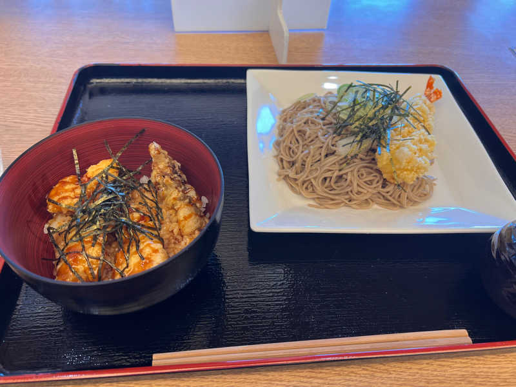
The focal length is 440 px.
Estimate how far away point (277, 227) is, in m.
0.318
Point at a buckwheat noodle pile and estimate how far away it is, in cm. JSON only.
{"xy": [335, 167], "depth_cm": 40.5}
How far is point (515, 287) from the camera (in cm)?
28.4
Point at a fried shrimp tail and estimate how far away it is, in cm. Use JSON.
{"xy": [176, 201], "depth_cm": 29.7}
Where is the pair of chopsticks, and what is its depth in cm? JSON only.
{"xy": [315, 347], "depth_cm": 26.6}
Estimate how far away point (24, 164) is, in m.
0.283
